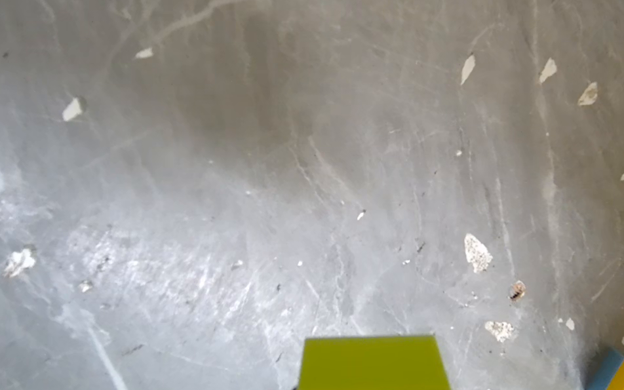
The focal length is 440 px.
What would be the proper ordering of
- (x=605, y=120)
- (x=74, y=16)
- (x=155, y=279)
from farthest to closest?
(x=605, y=120), (x=155, y=279), (x=74, y=16)

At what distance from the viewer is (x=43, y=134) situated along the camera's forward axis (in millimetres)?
141

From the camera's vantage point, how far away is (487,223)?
0.652ft

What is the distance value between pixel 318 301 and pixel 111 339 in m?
0.076

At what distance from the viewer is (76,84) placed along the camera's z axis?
0.139 meters

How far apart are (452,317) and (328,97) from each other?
0.390 feet

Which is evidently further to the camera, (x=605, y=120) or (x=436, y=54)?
(x=605, y=120)

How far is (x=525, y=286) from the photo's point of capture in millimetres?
217

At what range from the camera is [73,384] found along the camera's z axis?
16.7 cm

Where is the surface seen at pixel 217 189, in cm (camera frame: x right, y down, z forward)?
(-3.2, -0.2, 16.0)

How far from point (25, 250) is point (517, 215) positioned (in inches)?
7.69

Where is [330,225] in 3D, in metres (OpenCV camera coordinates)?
(0.008, 0.011, 0.176)

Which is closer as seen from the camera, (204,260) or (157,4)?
(157,4)

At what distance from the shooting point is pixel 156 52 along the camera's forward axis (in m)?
0.142

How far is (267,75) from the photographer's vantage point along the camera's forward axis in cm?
15.3

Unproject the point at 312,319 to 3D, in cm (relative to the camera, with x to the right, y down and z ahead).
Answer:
(0.2, 4.8, 18.7)

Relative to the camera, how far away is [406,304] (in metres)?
0.199

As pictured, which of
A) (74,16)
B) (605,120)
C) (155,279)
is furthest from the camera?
(605,120)

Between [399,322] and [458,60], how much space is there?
0.112 metres

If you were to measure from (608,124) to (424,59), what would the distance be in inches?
4.40

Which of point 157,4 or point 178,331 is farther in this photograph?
point 178,331

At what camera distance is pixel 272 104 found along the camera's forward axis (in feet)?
0.513

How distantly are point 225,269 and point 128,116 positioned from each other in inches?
2.38
